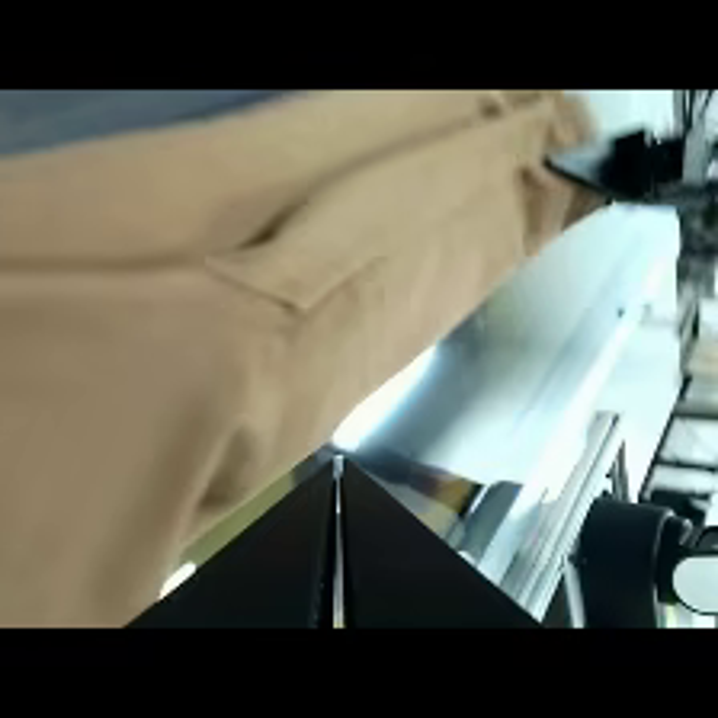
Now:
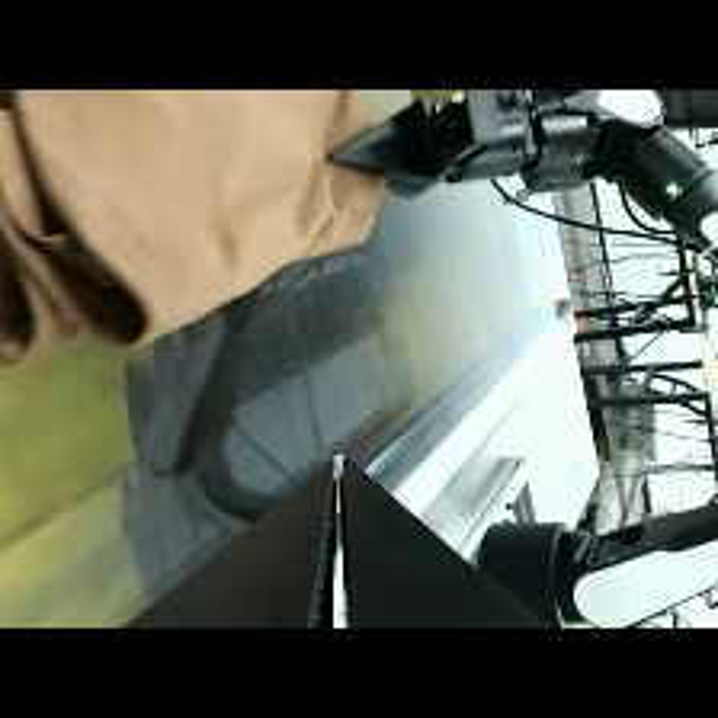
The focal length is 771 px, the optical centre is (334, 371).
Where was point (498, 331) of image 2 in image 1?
[608, 274]
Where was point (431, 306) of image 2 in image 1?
[552, 284]
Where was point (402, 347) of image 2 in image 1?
[524, 344]
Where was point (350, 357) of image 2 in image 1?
[481, 381]
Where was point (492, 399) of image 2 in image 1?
[600, 359]
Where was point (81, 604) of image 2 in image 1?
out of view
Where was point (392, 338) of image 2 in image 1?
[517, 339]
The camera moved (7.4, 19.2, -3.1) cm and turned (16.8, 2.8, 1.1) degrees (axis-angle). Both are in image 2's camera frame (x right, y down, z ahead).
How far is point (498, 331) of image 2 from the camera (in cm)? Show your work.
Match in image 1: (608, 274)
Lens distortion: small
Corrected for the turn = (608, 274) rotated by (-16.8, -2.8, -1.1) degrees = (568, 497)
Shift in y = 497 - 331 = 166 px
Pixels from centre = 497 - 371 = 126 px
Depth = (focal length · move down - pixels from centre · move ahead) / shift = (771 · 19.2 - 126 · (-3.1)) / 166 = (14803.2 - (-390.6)) / 166 = 15193.8 / 166 = 91.5 cm
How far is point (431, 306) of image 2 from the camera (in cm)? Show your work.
Match in image 1: (552, 284)
Lens distortion: small
Corrected for the turn = (552, 284) rotated by (-16.8, -2.8, -1.1) degrees = (514, 508)
Shift in y = 508 - 306 = 202 px
Pixels from centre = 508 - 371 = 137 px
Depth = (focal length · move down - pixels from centre · move ahead) / shift = (771 · 19.2 - 137 · (-3.1)) / 202 = (14803.2 - (-424.7)) / 202 = 15227.9 / 202 = 75.4 cm
